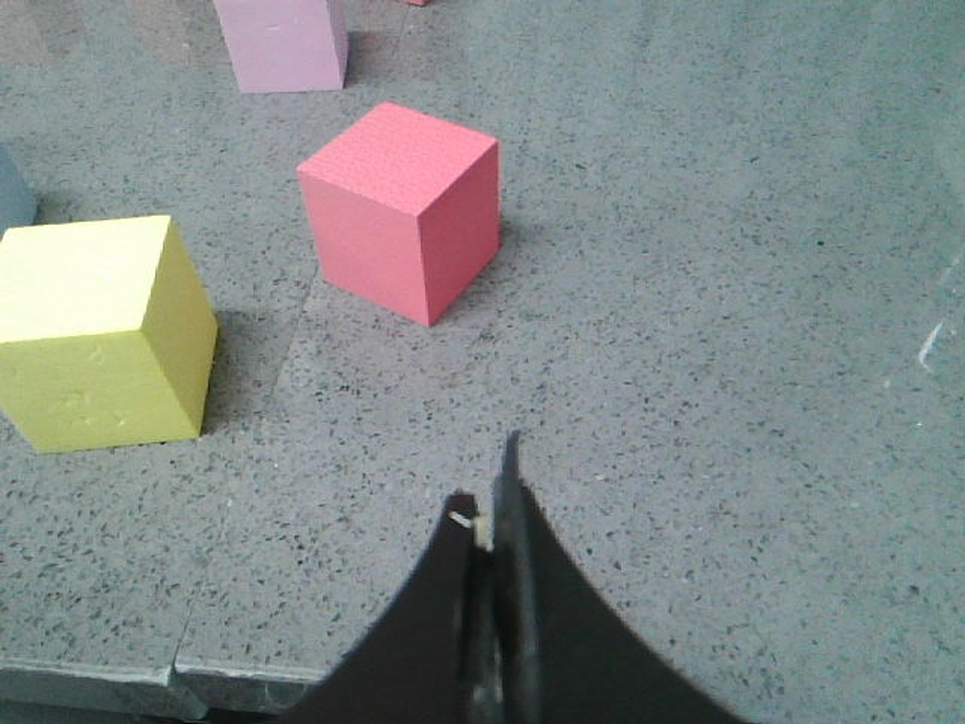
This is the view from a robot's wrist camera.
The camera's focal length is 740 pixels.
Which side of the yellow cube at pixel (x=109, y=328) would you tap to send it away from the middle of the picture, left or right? right
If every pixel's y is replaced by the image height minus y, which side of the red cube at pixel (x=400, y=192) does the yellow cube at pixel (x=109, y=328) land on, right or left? left
